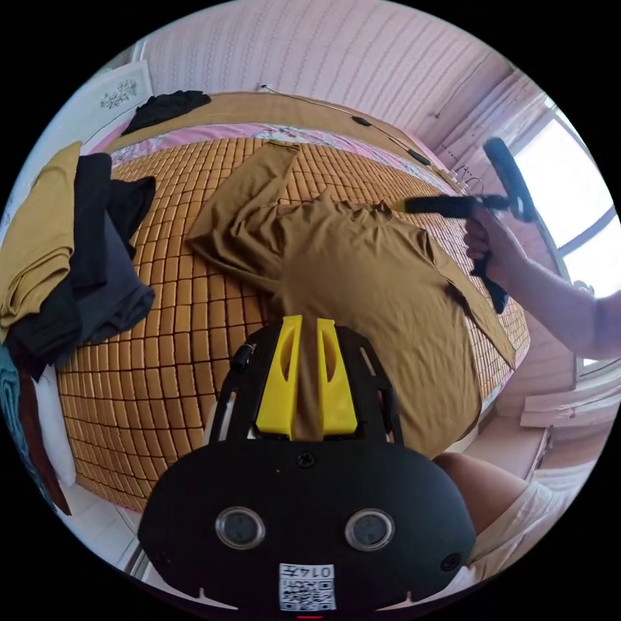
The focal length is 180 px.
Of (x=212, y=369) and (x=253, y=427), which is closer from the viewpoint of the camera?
(x=253, y=427)

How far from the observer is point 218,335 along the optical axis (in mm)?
195

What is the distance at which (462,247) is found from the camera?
0.432 metres

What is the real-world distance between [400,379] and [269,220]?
311 mm

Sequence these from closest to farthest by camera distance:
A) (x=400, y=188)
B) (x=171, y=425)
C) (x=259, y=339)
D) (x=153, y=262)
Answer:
(x=259, y=339) → (x=171, y=425) → (x=153, y=262) → (x=400, y=188)

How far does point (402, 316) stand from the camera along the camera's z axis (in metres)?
0.274

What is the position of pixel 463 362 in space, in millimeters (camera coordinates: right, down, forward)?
(311, 95, 293)

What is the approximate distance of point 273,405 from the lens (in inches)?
2.62

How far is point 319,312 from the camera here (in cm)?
23.5

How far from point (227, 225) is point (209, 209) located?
0.054 metres

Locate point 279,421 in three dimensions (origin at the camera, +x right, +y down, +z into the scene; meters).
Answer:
(-0.013, 0.039, 0.061)

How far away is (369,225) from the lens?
31.2 centimetres

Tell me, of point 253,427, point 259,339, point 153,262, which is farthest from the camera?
point 153,262

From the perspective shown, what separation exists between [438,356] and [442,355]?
0.010 meters

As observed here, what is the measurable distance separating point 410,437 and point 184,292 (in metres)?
0.387

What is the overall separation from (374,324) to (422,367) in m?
0.115

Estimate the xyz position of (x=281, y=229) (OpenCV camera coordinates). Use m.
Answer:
(-0.049, -0.130, 0.253)

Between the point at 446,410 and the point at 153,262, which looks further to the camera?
the point at 446,410

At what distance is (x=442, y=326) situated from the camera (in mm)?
298

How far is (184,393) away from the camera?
16.5cm

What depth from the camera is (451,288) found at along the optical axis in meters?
0.335

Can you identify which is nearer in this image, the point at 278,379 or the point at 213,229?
the point at 278,379

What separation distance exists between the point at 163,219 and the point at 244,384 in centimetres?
31.3
